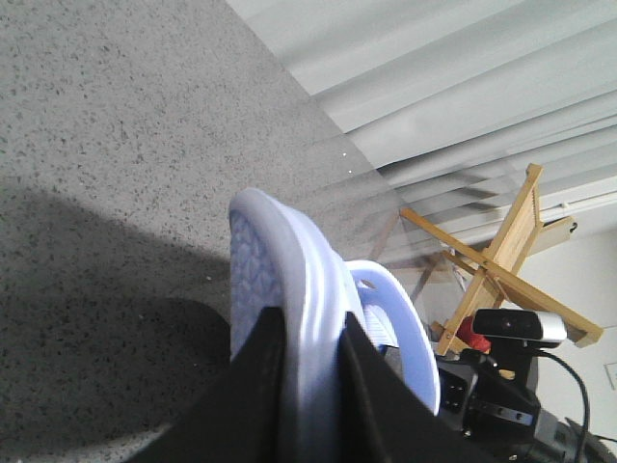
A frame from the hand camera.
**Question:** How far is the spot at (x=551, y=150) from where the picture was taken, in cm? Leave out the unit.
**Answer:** 93.3

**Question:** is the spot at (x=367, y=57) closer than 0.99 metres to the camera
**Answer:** Yes

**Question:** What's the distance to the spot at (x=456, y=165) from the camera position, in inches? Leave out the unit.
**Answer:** 36.3

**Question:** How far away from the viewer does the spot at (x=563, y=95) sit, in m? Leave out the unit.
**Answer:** 0.746

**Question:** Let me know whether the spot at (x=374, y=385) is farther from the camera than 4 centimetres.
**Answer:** Yes

